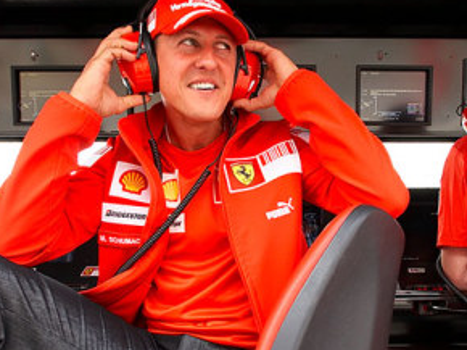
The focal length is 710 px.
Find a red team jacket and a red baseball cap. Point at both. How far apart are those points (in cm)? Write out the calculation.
Red team jacket: at (240, 186), depth ≈ 132.3 cm
Red baseball cap: at (192, 12), depth ≈ 131.8 cm
Offset across the image ≈ 33.6 cm
Depth offset = 132.3 - 131.8 = 0.5 cm
Total distance = sqrt(offset across the image^2 + depth offset^2) = sqrt(33.6^2 + 0.5^2) = 33.6 cm
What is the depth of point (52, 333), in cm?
110.1
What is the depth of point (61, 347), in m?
1.11
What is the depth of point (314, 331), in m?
0.97
